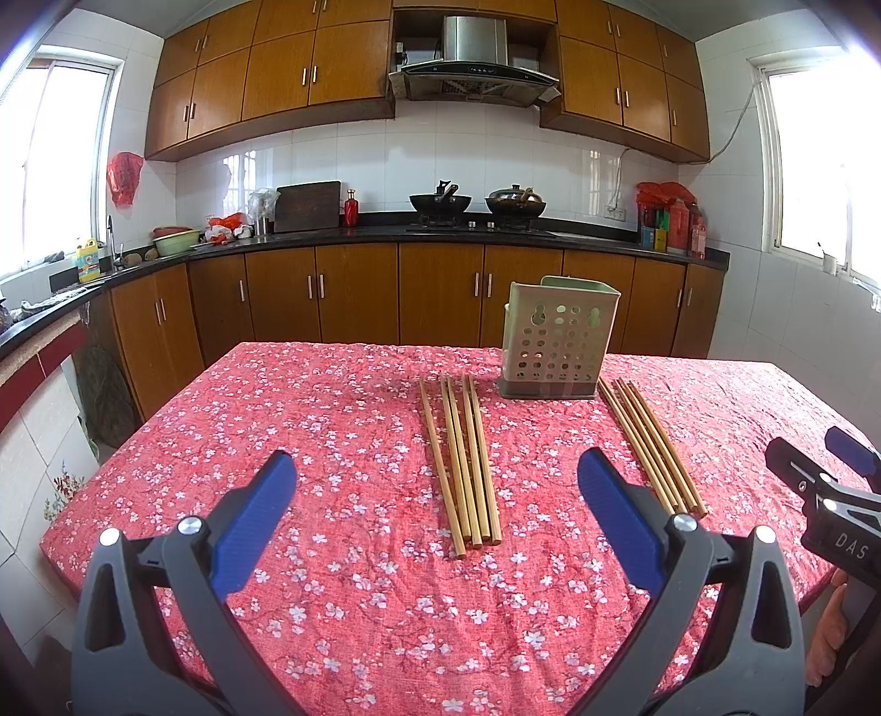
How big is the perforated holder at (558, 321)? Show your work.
True span ≈ 15.7 cm
Edges: (553, 398), (565, 277)
Span in the image = √((565 − 553)² + (398 − 277)²) = 122 px
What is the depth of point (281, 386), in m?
0.425
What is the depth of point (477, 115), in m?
1.657
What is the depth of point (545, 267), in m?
1.493
